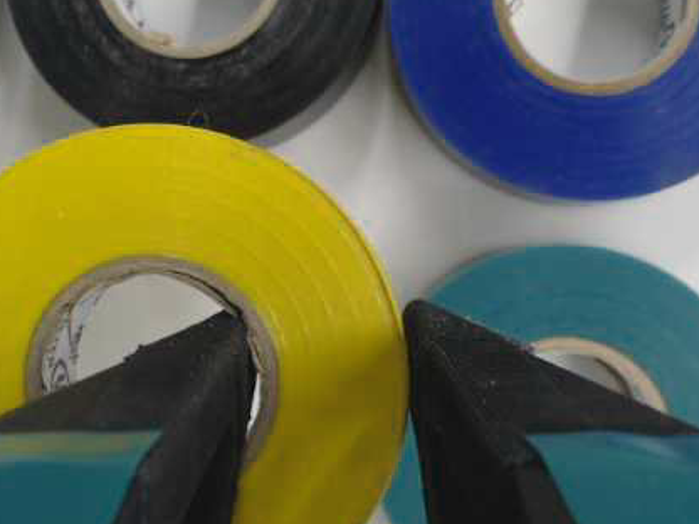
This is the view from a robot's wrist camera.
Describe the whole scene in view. Four rolls of tape in black, blue, yellow and teal are seen from above on a pale surface. Two dark gripper fingers with teal parts reach in from the bottom, one over the hole of the yellow roll and the other by its outer edge.
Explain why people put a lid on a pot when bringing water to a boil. A lid keeps heat and steam in, so the water boils sooner.
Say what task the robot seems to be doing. It seems to be picking up or putting down a roll of tape.
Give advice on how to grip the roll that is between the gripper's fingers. Pinch the ring with one finger inside the hole and the other against the outer edge, firmly enough that it doesn't slip.
If I'm looking through this camera, how far away is the yellow tape located at [111, 234]? 12.4 cm.
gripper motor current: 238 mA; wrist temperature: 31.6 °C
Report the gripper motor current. 238 mA
